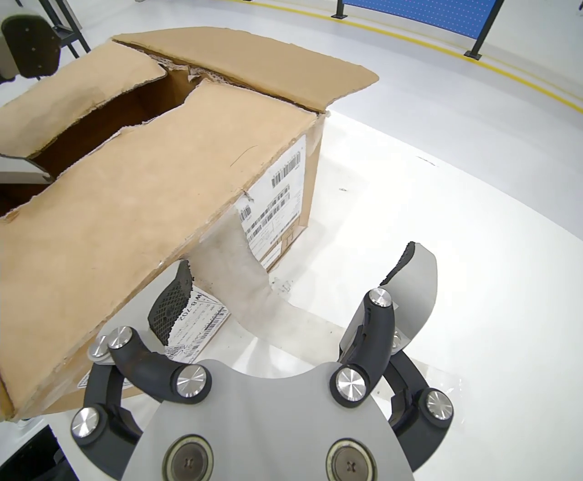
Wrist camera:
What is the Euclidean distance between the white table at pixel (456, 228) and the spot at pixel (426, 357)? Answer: about 169 millimetres
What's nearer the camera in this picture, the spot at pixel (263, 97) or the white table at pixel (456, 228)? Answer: the spot at pixel (263, 97)
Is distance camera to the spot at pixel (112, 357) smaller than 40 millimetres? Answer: no
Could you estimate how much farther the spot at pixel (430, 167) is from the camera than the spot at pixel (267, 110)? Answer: about 160 millimetres
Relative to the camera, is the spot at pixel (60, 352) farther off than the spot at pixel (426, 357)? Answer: no
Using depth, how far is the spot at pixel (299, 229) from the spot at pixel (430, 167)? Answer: about 238 millimetres
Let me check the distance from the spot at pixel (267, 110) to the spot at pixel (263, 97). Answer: about 16 millimetres
